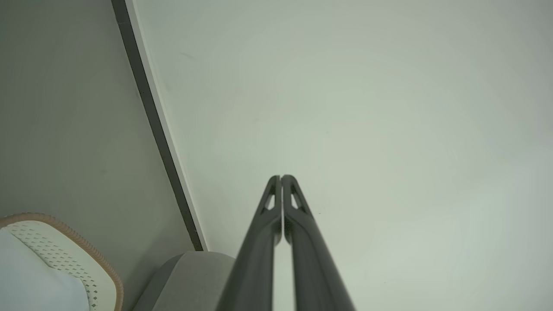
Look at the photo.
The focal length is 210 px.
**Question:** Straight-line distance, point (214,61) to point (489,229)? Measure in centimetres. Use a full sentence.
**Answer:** distance from point (214,61) to point (489,229) is roughly 127.3 cm

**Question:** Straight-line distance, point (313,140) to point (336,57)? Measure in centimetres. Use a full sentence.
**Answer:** distance from point (313,140) to point (336,57) is roughly 26.6 cm

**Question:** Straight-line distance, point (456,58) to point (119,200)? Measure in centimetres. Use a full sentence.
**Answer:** distance from point (456,58) to point (119,200) is roughly 106.1 cm

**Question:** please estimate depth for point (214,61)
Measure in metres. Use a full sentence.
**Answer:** Measured from the camera, point (214,61) is 0.628 m away.

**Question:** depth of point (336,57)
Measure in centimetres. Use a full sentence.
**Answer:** The distance from the camera to point (336,57) is 60.5 cm.

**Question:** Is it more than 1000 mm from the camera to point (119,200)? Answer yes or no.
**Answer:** no

